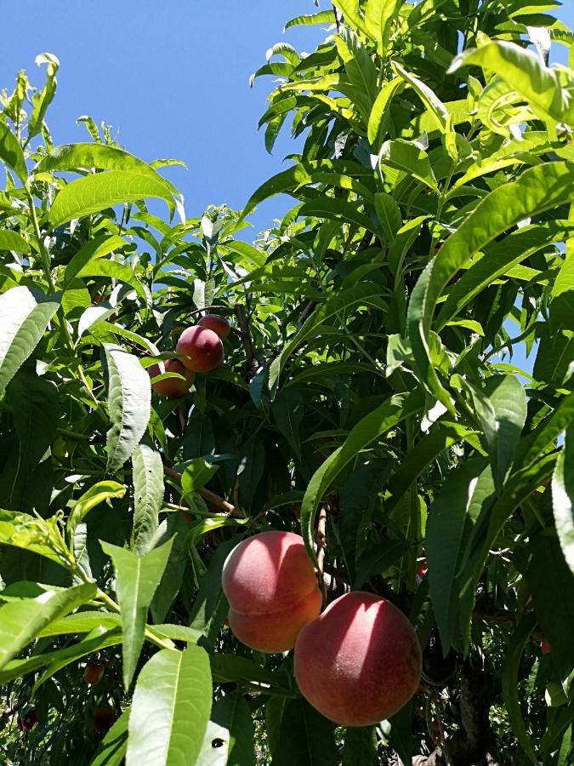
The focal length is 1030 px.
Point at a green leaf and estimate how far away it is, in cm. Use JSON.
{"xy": [451, 540], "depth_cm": 52.9}
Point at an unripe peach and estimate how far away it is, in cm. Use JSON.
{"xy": [358, 660], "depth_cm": 58.4}
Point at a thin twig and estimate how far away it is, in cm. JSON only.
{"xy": [207, 494], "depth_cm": 73.0}
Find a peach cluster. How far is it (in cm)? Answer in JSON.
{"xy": [329, 642], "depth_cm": 59.3}
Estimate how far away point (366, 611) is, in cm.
60.2
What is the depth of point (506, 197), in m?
0.494
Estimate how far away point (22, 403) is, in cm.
68.3
